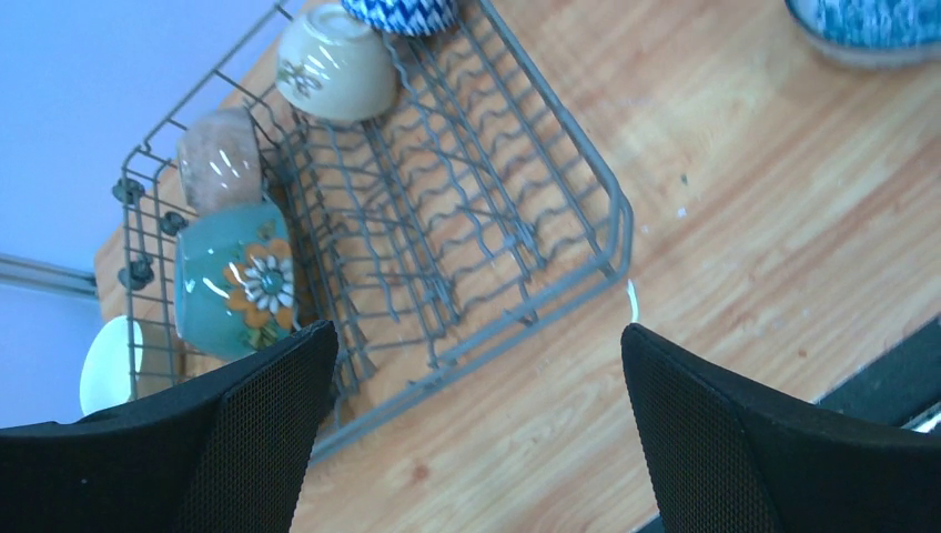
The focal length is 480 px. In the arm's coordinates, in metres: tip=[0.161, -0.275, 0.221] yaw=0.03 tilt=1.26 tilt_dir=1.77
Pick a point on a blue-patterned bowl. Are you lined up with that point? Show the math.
Blue-patterned bowl: pixel (873, 33)
Going straight down, the gripper lands at: (617, 394)
Error right in the image ≈ 0.177 m
Error up in the image ≈ 0.208 m
Image right, in the arm's axes = (cos(yaw), sin(yaw)) = (cos(0.03), sin(0.03)) = (1.000, 0.030)
Image up, in the arm's axes = (-sin(yaw), cos(yaw)) = (-0.030, 1.000)
Move = error right × image right + error up × image up = 0.177 × (1.000, 0.030) + 0.208 × (-0.030, 1.000) = (0.171, 0.213) m
Goal = tip + move = (0.161, -0.275) + (0.171, 0.213) = (0.332, -0.062) m
Length of the move = √(0.171² + 0.213²) = 0.273 m
Lined up (within 0.02 m)? 0.273 ≥ 0.02, so no
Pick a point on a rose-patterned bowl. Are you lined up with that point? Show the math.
Rose-patterned bowl: pixel (233, 280)
Going straight down, the gripper lands at: (617, 394)
Error right in the image ≈ -0.272 m
Error up in the image ≈ 0.085 m
Image right, in the arm's axes = (cos(yaw), sin(yaw)) = (cos(0.03), sin(0.03)) = (1.000, 0.030)
Image up, in the arm's axes = (-sin(yaw), cos(yaw)) = (-0.030, 1.000)
Move = error right × image right + error up × image up = -0.272 × (1.000, 0.030) + 0.085 × (-0.030, 1.000) = (-0.275, 0.077) m
Goal = tip + move = (0.161, -0.275) + (-0.275, 0.077) = (-0.114, -0.198) m
Length of the move = √((-0.275)² + 0.077²) = 0.286 m
Lined up (within 0.02 m)? 0.286 ≥ 0.02, so no
